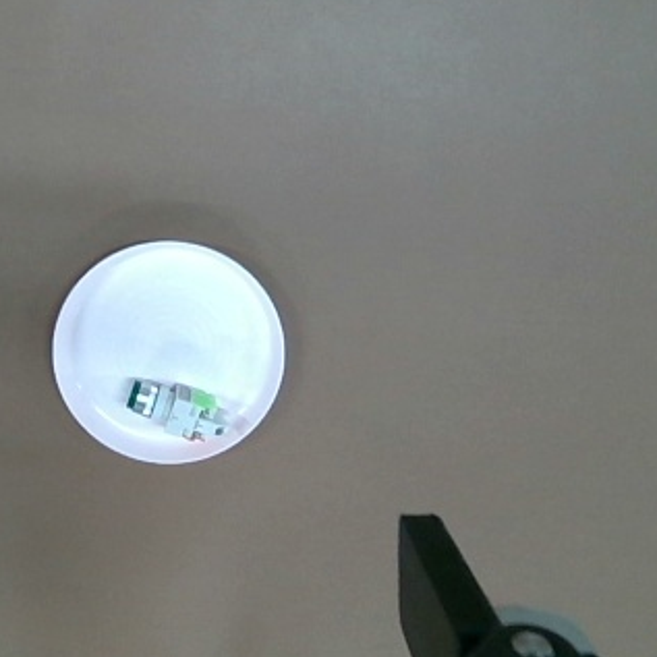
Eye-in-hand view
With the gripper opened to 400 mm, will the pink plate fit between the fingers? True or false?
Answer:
True.
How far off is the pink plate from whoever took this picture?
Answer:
646 mm.
